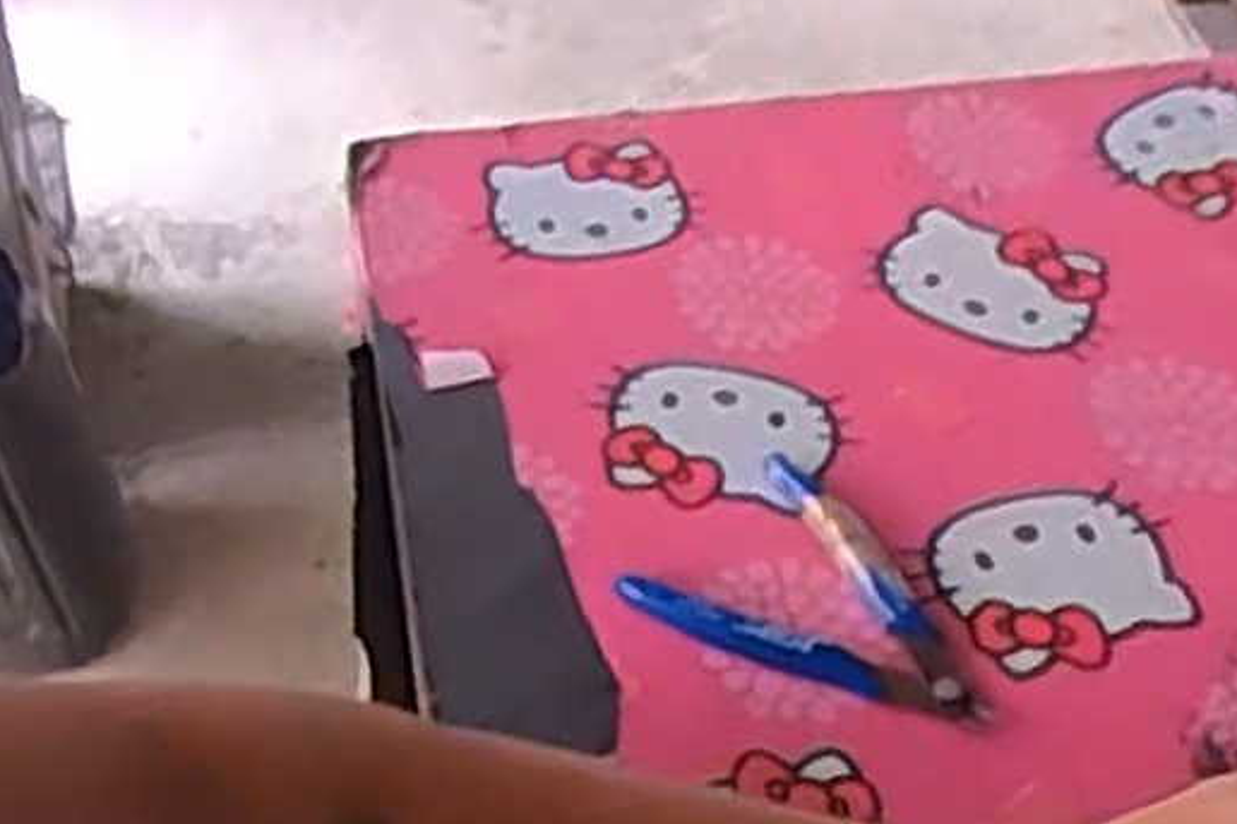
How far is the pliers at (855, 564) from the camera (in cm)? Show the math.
Opposite edges: (616, 582), (987, 716)
Physical size across the line of sight ≈ 12.6 cm
Size in the image = √((987 − 616)² + (716 − 582)²) = 394 px
Focal length ≈ 1830 px
Depth = focal length × physical size ÷ size in the image = 1830 × 12.6 ÷ 394 = 58.5 cm
